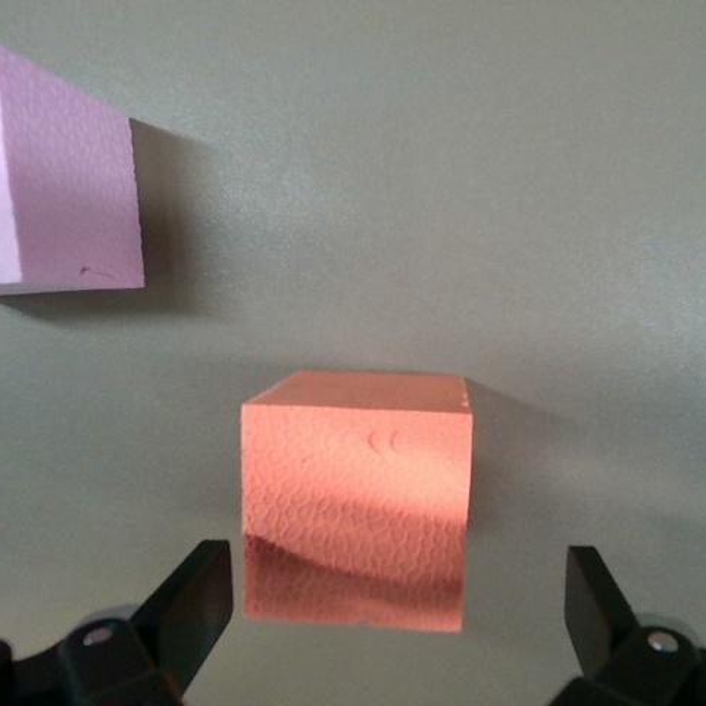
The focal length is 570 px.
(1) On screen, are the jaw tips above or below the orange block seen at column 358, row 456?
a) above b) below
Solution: b
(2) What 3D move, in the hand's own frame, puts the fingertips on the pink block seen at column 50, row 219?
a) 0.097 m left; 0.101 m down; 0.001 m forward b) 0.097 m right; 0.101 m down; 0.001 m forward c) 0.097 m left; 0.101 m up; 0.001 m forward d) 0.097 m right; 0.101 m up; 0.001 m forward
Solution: c
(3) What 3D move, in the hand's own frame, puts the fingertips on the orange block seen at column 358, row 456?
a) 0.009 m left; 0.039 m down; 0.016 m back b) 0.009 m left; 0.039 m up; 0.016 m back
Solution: b
